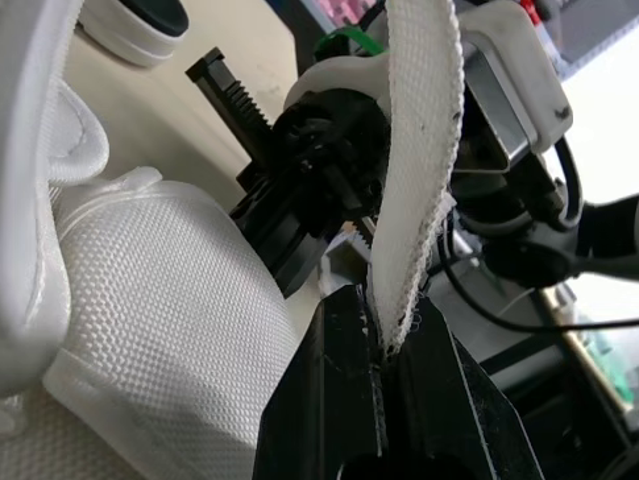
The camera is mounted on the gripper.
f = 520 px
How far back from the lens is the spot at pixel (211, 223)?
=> Somewhere near 0.144 metres.
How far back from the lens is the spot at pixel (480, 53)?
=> Somewhere near 0.154 metres.
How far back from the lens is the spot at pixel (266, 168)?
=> Somewhere near 0.208 metres.
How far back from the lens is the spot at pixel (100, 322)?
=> Somewhere near 0.083 metres.
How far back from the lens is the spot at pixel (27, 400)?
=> Somewhere near 0.078 metres.
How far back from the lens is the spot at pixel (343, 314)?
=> Somewhere near 0.077 metres.
